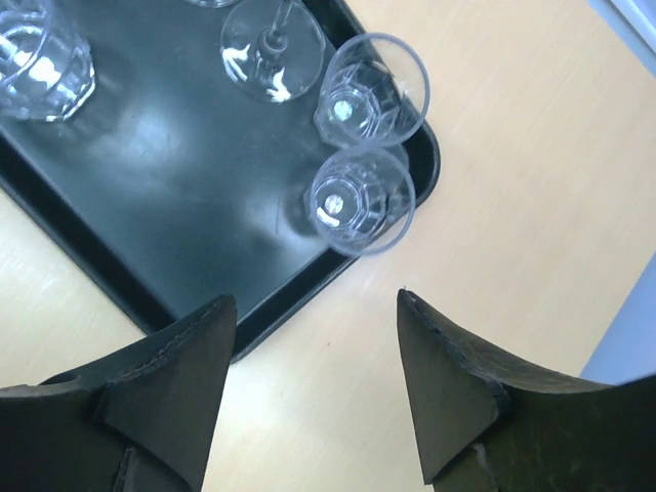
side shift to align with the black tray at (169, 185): 103 mm to the left
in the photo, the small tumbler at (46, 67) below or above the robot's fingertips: above
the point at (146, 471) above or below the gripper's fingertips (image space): below
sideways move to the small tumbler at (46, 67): 171 mm to the left
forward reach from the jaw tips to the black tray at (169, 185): 129 mm
